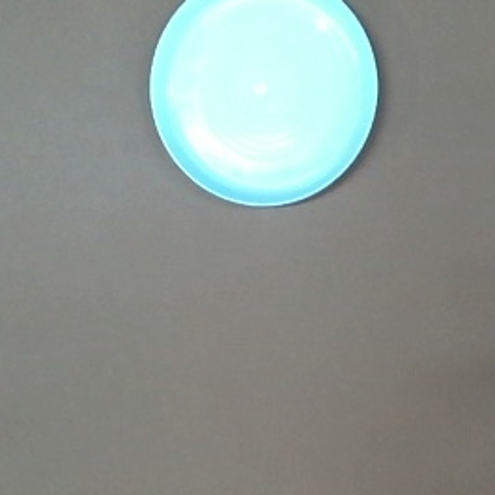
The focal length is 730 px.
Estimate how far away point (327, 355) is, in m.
0.634
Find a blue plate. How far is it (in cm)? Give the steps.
Position in the image: (262, 84)
Edges: (161, 36), (365, 137)
Span in pixels = sqrt((365 - 161)**2 + (137 - 36)**2) = 228 px
Physical span ~ 18.4 cm
Distance from the camera = focal length * physical span / span in pixels = 730 * 18.4 / 228 = 58.9 cm
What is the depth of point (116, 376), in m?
0.652
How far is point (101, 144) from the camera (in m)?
0.618
